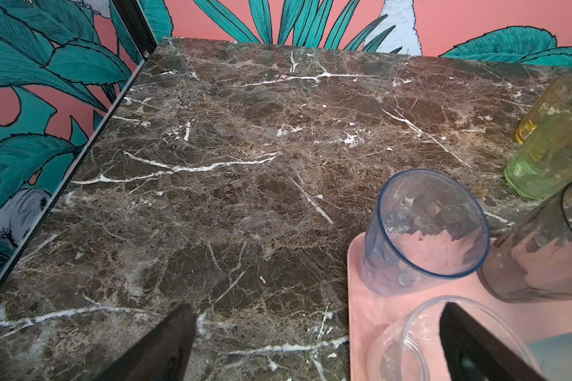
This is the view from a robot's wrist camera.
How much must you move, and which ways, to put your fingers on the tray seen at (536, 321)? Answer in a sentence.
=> 254 mm to the right, 180 mm down and 120 mm forward to get there.
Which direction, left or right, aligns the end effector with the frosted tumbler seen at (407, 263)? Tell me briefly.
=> Right, that's it.
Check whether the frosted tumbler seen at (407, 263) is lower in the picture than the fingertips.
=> No.
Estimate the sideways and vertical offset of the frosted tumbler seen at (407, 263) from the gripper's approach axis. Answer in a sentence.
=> Aligning the claw with the frosted tumbler seen at (407, 263) in gripper coordinates takes 64 mm to the right and 38 mm down.
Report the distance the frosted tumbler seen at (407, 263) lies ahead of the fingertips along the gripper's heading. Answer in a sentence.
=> The frosted tumbler seen at (407, 263) is 63 mm ahead.
